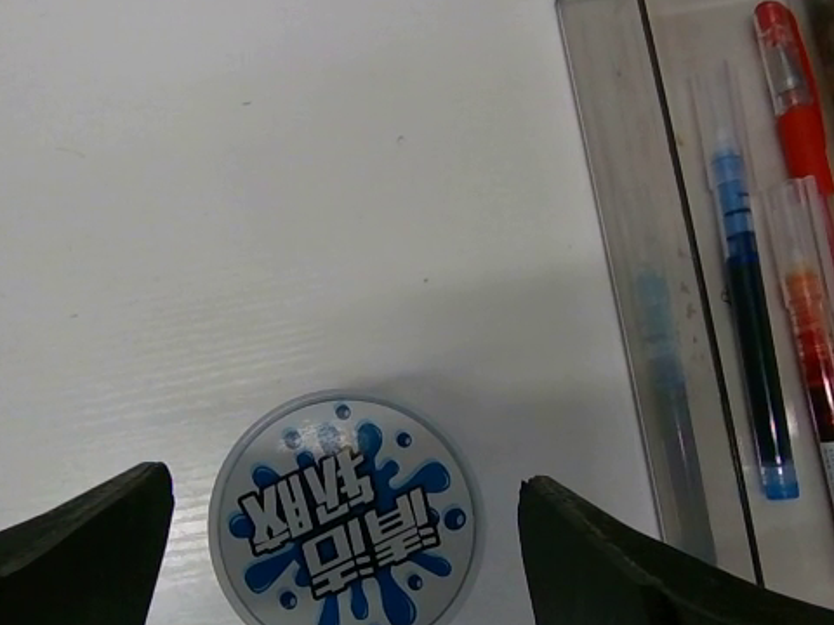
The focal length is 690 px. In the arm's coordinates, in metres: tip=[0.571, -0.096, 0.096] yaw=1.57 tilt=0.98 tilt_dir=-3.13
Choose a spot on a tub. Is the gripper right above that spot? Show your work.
Tub: at (344, 528)
Going straight down, the gripper lands at: (342, 486)
Gap right in the image ≈ 0.000 m
Gap up in the image ≈ -0.010 m
Image right, in the arm's axes = (cos(yaw), sin(yaw)) = (cos(1.57), sin(1.57)) = (0.001, 1.000)
Image up, in the arm's axes = (-sin(yaw), cos(yaw)) = (-1.000, 0.001)
Move = gap right × image right + gap up × image up = 0.000 × (0.001, 1.000) + (-0.010) × (-1.000, 0.001) = (0.010, 0.000) m
Goal = tip + move = (0.571, -0.096) + (0.010, 0.000) = (0.581, -0.096) m
Length of the move = √(0.010² + 0.000²) = 0.010 m
Lined up (within 0.02 m)? 0.010 < 0.02, so yes
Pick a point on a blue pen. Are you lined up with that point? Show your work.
Blue pen: at (747, 318)
Going straight down, the gripper lands at: (342, 486)
Gap right in the image ≈ 0.125 m
Gap up in the image ≈ 0.053 m
Image right, in the arm's axes = (cos(yaw), sin(yaw)) = (cos(1.57), sin(1.57)) = (0.001, 1.000)
Image up, in the arm's axes = (-sin(yaw), cos(yaw)) = (-1.000, 0.001)
Move = gap right × image right + gap up × image up = 0.125 × (0.001, 1.000) + 0.053 × (-1.000, 0.001) = (-0.053, 0.125) m
Goal = tip + move = (0.571, -0.096) + (-0.053, 0.125) = (0.518, 0.029) m
Length of the move = √((-0.053)² + 0.125²) = 0.136 m
Lined up (within 0.02 m)? 0.136 ≥ 0.02, so no
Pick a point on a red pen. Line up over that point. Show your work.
Red pen: at (826, 231)
Going straight down, the gripper lands at: (342, 486)
Gap right in the image ≈ 0.150 m
Gap up in the image ≈ 0.081 m
Image right, in the arm's axes = (cos(yaw), sin(yaw)) = (cos(1.57), sin(1.57)) = (0.001, 1.000)
Image up, in the arm's axes = (-sin(yaw), cos(yaw)) = (-1.000, 0.001)
Move = gap right × image right + gap up × image up = 0.150 × (0.001, 1.000) + 0.081 × (-1.000, 0.001) = (-0.081, 0.150) m
Goal = tip + move = (0.571, -0.096) + (-0.081, 0.150) = (0.490, 0.054) m
Length of the move = √((-0.081)² + 0.150²) = 0.170 m
Lined up already (within 0.02 m)? 0.170 ≥ 0.02, so no
